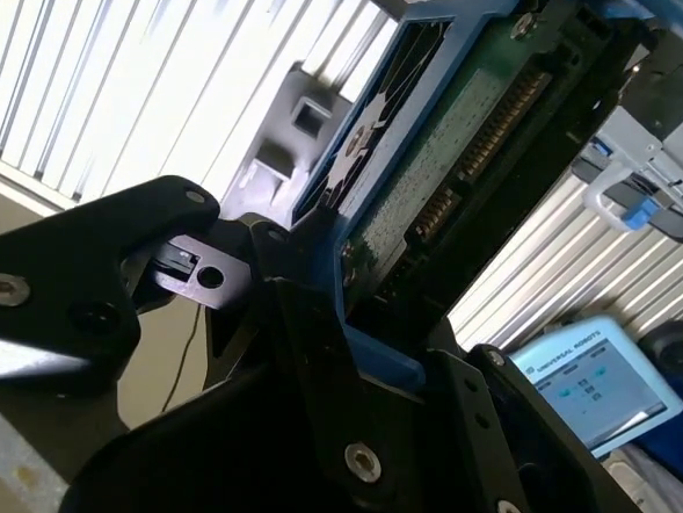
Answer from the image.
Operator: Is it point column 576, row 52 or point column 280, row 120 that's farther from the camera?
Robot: point column 280, row 120
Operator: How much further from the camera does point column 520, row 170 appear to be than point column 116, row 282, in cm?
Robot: 2.4
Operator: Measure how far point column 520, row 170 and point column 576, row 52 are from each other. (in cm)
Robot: 2.4
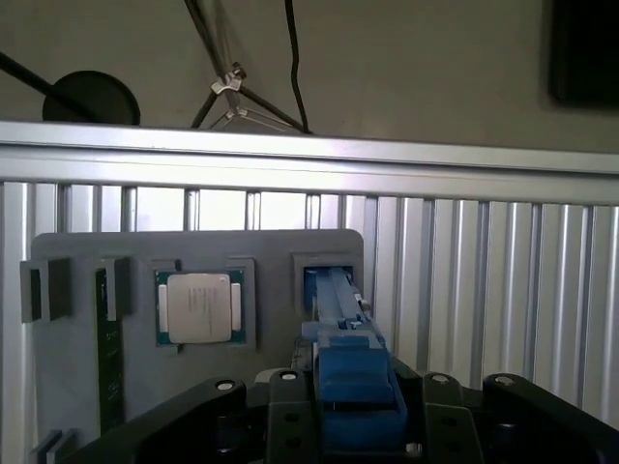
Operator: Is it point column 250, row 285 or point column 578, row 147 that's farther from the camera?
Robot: point column 578, row 147
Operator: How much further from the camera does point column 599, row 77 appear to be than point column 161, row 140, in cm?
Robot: 85.0
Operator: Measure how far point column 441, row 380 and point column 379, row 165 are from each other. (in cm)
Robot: 17.8
